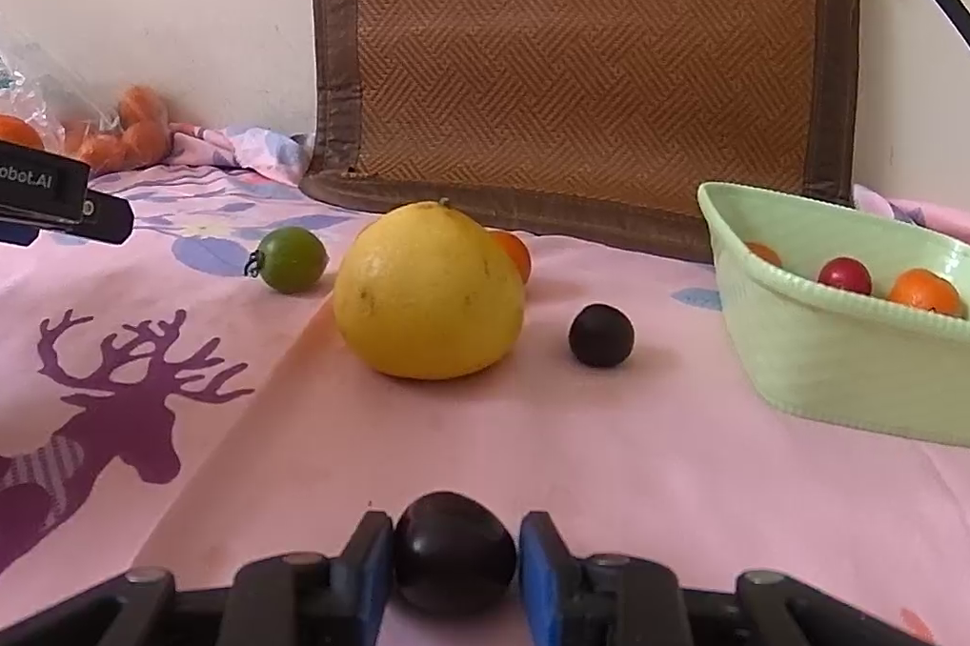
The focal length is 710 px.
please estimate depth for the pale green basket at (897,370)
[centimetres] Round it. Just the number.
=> 21
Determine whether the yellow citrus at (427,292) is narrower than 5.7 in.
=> yes
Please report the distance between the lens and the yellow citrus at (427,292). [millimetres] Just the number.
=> 216
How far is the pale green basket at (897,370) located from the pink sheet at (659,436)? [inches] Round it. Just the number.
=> 4
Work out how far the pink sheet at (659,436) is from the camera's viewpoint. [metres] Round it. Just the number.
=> 0.22
